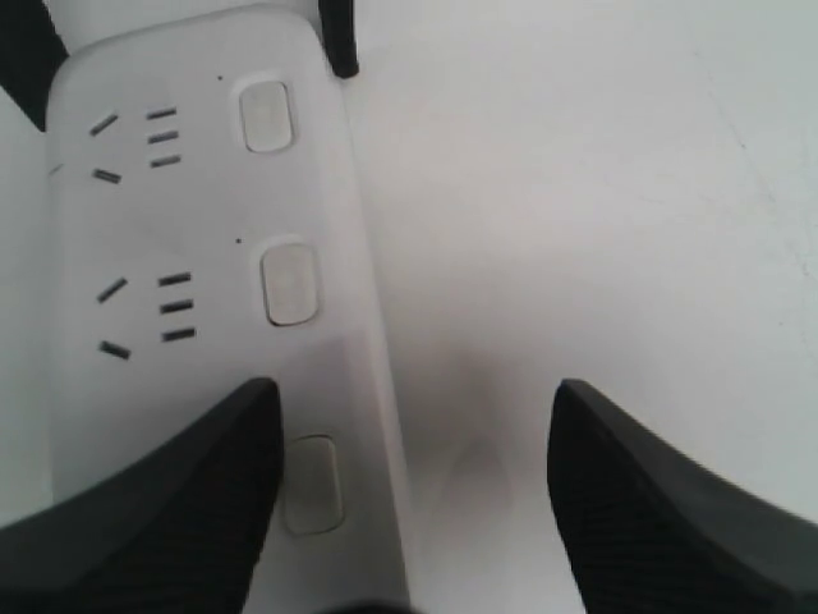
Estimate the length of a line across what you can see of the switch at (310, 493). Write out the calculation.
Real span ~ 1.8 cm
Endpoints: (304, 437), (316, 534)
Span in the image = sqrt((316 - 304)**2 + (534 - 437)**2) = 98 px
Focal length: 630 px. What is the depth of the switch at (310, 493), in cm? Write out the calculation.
Depth = focal length * real span / span in the image = 630 * 1.8 / 98 = 11.6 cm
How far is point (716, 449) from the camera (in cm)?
14.5
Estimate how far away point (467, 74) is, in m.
0.173
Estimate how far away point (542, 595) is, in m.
0.141
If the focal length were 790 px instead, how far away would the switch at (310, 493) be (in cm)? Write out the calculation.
Depth = focal length * real span / span in the image = 790 * 1.8 / 98 = 14.5 cm
